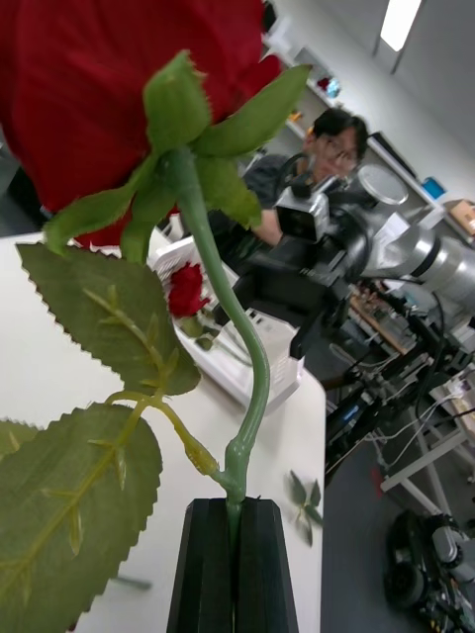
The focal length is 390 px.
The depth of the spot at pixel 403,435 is 3344 mm.
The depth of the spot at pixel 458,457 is 4181 mm.
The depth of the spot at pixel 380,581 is 1907 mm.
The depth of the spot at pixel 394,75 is 4598 mm.
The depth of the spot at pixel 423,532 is 2204 mm.
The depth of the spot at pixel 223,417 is 691 mm.
